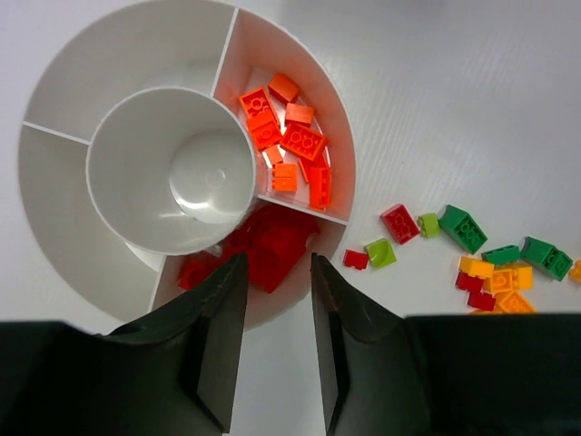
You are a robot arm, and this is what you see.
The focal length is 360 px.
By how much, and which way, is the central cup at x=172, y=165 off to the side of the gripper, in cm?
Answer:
6.6 cm to the left
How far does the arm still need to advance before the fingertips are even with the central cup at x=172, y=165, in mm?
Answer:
~81 mm
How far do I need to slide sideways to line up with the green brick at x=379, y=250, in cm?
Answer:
6.6 cm to the right
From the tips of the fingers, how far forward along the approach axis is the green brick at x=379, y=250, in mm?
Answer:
~59 mm
